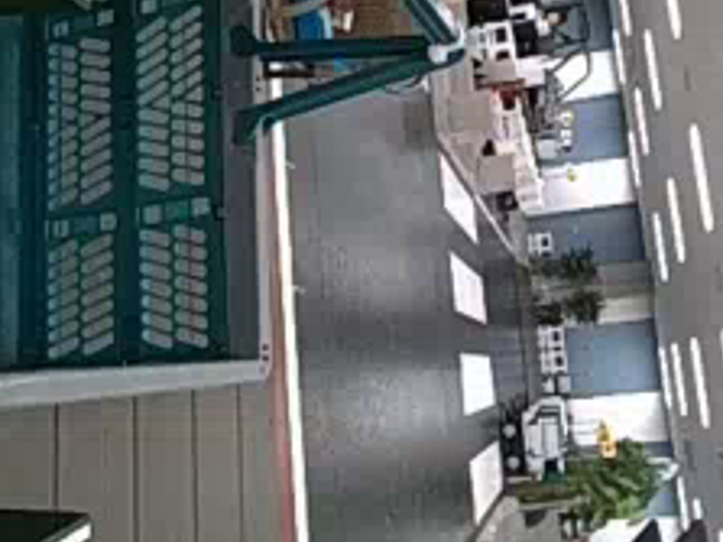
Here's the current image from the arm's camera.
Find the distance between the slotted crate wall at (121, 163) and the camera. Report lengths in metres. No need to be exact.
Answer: About 0.44 m.
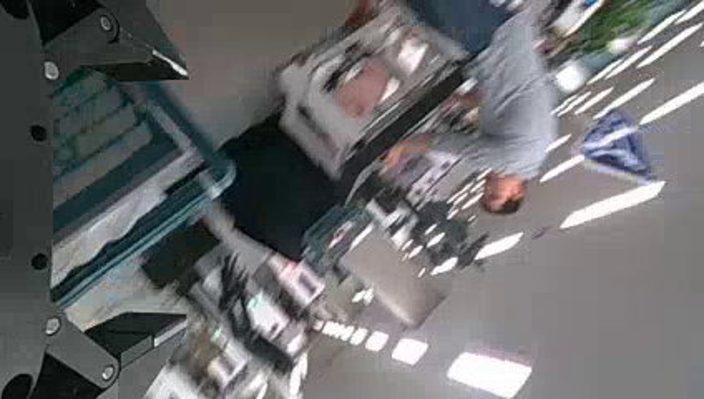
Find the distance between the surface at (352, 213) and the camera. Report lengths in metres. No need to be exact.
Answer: About 2.47 m.
